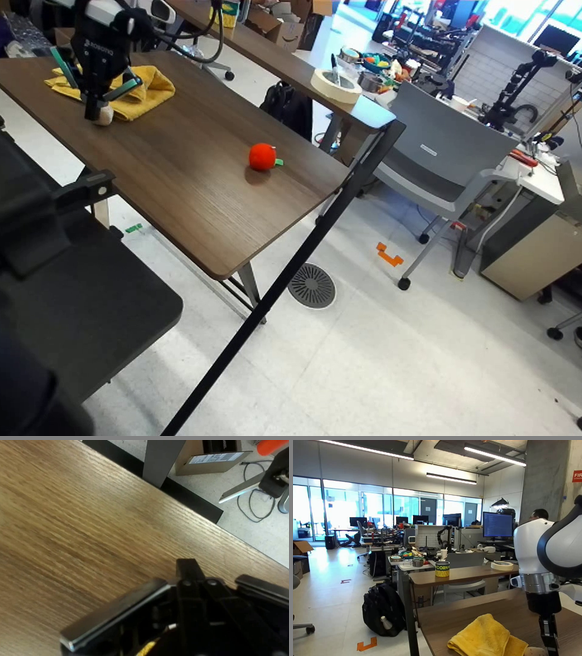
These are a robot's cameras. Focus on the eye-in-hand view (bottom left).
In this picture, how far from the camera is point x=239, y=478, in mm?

896 mm

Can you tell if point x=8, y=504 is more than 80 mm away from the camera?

Yes

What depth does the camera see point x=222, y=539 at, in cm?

18.8 cm

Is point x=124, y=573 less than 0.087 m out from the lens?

No

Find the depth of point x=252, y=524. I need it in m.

0.913 m

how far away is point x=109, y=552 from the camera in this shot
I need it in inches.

7.4 in

